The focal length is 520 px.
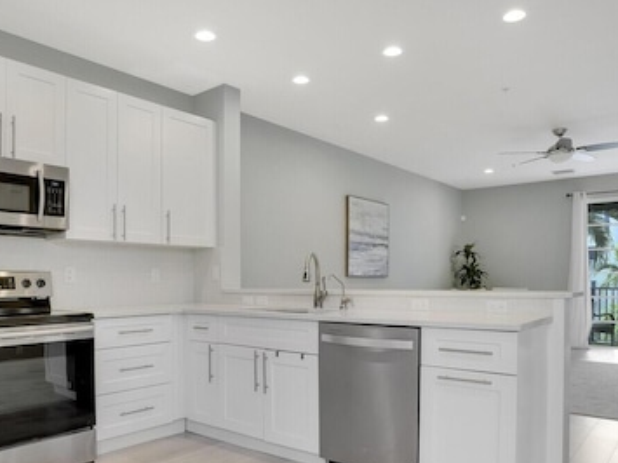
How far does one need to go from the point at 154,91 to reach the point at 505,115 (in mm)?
3401

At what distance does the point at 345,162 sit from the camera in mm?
6737

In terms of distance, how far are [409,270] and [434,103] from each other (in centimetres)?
351

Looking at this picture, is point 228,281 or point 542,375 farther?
point 228,281

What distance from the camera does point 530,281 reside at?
29.8 feet

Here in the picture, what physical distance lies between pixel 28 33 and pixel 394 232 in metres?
5.31

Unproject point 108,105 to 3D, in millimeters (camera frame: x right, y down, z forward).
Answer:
(-1409, -872, 3742)

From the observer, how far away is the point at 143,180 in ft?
12.8

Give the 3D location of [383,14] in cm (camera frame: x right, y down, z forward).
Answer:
(46, -132, 339)

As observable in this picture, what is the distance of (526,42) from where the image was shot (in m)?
3.80

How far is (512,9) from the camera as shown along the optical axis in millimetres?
3339

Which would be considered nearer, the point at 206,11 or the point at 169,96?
the point at 206,11

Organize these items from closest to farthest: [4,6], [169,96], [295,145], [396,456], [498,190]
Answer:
[396,456], [4,6], [169,96], [295,145], [498,190]

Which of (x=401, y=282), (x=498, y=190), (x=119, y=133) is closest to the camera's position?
(x=119, y=133)

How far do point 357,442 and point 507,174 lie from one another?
671 centimetres

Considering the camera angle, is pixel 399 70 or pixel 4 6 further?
pixel 399 70

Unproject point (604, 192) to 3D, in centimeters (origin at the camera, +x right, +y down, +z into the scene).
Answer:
(462, -58, 842)

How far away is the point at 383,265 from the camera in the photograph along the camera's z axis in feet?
23.9

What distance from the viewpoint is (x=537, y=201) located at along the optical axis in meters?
9.06

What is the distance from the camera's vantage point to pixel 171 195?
408 cm

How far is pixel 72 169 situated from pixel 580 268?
7.77 m

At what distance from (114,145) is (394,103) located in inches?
103

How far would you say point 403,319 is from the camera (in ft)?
9.01
